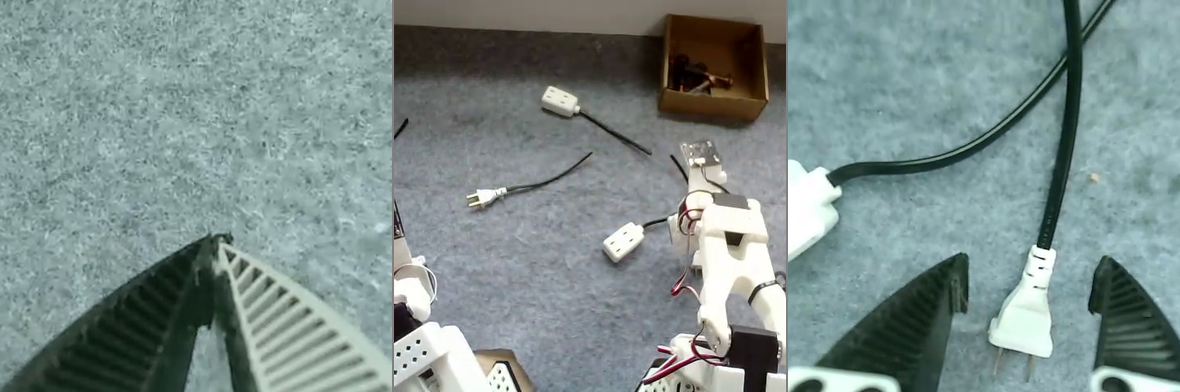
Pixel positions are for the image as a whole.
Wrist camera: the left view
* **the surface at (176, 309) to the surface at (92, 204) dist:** 3 inches
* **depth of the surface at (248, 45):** 7 inches
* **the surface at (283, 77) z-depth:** 7 inches
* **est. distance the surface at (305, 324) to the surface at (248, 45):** 4 inches
